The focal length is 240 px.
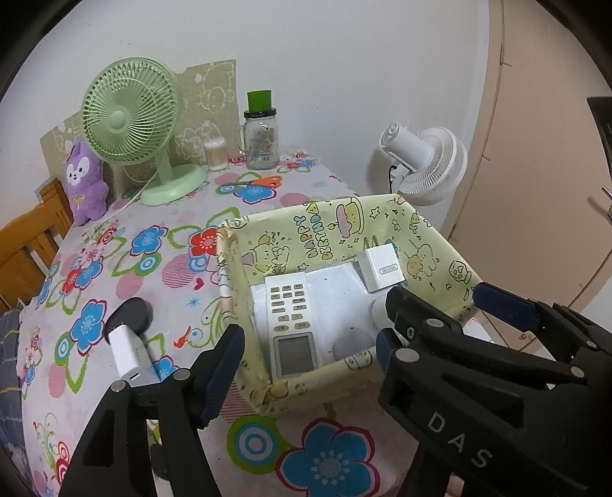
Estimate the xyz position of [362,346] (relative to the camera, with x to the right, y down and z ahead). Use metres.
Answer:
(0.052, 0.078, 0.217)

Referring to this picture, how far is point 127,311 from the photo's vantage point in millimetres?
220

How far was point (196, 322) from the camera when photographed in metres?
0.24

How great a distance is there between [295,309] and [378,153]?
75.3cm

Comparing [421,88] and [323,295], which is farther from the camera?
[421,88]

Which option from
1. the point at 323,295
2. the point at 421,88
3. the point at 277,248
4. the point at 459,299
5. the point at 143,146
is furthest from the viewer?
the point at 421,88

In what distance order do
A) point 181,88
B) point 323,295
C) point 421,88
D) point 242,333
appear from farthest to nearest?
point 421,88 → point 181,88 → point 323,295 → point 242,333

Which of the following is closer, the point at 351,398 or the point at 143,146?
the point at 351,398

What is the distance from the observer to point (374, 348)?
0.12 m

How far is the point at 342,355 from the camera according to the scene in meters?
0.21

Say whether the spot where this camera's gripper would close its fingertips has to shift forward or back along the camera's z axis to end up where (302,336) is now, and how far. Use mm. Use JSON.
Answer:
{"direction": "forward", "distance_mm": 73}

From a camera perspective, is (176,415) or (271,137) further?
(271,137)

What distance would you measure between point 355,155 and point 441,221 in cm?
77.4

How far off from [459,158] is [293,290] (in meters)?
0.63

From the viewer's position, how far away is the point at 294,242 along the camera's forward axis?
0.23 meters

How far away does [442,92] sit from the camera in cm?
62.3

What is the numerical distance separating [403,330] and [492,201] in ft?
3.79

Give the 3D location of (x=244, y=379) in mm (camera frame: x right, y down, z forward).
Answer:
(-33, 58, 109)

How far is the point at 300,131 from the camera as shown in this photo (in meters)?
0.61

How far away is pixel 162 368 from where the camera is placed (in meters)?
0.20

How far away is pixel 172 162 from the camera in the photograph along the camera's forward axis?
0.51m

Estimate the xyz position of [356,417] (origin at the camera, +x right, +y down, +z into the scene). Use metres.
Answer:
(0.042, 0.134, 0.176)

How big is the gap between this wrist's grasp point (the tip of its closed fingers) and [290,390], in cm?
3.7

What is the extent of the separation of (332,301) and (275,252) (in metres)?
0.08

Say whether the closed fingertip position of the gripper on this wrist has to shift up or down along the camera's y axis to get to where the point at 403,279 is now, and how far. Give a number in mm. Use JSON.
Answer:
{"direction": "up", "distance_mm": 21}

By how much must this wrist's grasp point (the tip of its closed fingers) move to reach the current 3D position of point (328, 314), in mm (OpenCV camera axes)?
(21, 14, 113)

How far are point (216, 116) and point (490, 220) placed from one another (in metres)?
1.19
